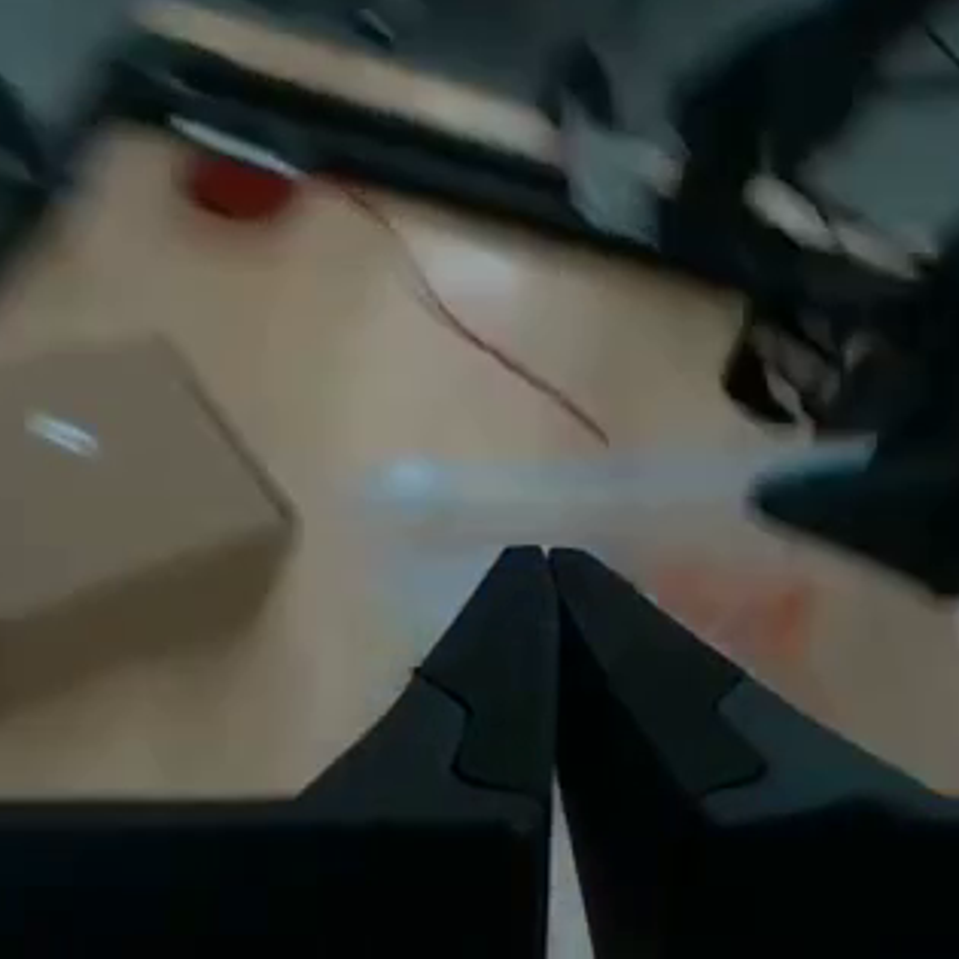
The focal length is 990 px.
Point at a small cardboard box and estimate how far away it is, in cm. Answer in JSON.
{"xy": [92, 506], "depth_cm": 30.8}
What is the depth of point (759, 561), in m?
0.46
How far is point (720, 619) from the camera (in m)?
0.42
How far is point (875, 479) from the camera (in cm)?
28.7
